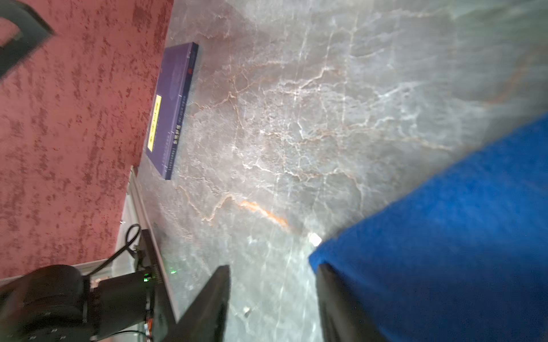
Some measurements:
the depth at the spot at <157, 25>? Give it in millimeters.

around 406 mm

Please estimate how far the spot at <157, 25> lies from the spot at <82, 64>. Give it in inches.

around 6 in

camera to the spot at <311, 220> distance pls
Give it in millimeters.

around 119 mm

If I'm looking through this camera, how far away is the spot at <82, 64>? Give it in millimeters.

around 364 mm

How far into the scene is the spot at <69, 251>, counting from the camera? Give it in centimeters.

around 49 cm

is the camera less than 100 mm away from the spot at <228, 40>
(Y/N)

N

